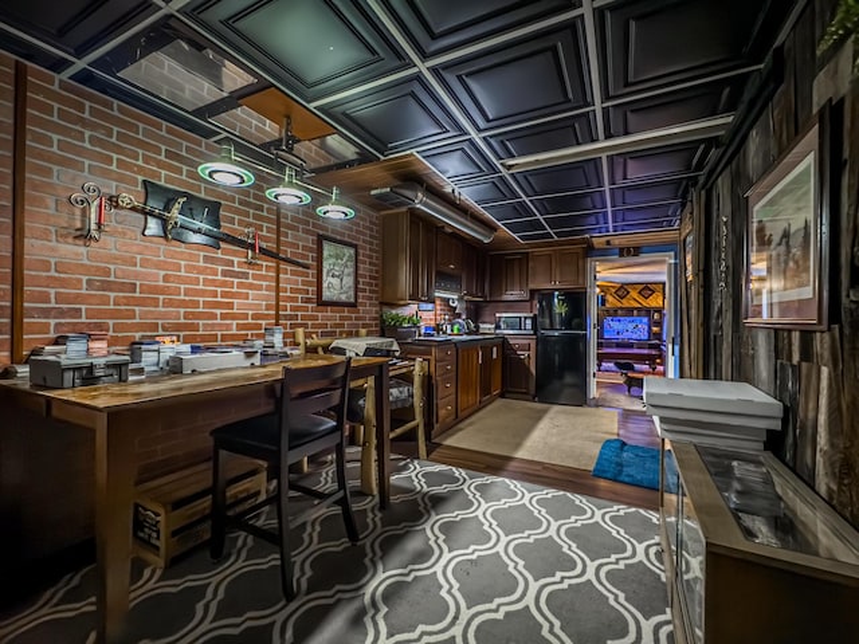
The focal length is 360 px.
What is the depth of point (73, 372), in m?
1.331
